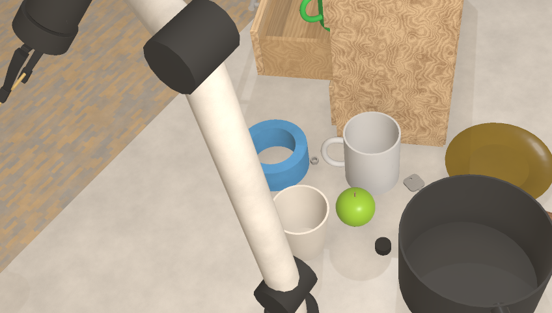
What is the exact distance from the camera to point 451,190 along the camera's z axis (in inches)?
37.82

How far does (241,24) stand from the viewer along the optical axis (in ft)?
8.62

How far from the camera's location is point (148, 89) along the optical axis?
8.085 ft

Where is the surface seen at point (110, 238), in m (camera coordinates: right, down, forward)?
(-0.263, 0.130, 1.080)

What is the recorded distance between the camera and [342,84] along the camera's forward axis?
105.2 cm

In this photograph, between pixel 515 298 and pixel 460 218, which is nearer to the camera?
pixel 515 298

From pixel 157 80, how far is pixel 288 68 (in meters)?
1.49

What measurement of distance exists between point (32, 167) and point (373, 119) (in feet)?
5.17

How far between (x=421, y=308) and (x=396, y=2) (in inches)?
16.09

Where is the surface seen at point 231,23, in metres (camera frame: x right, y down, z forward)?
(-0.038, -0.115, 0.583)

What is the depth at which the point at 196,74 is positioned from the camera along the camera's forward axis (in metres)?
0.56

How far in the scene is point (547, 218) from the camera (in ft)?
2.90

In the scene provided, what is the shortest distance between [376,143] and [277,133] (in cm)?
16.4

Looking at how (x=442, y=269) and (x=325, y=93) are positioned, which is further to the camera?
(x=325, y=93)

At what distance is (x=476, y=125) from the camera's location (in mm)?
1118

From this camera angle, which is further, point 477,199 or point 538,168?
point 538,168

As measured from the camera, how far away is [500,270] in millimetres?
964
